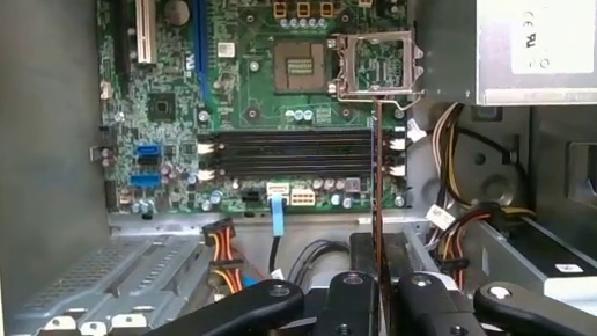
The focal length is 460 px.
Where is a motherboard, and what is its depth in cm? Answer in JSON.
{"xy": [249, 39], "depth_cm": 36.0}
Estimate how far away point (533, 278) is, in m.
0.249
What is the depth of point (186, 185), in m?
0.368
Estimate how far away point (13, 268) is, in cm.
25.7
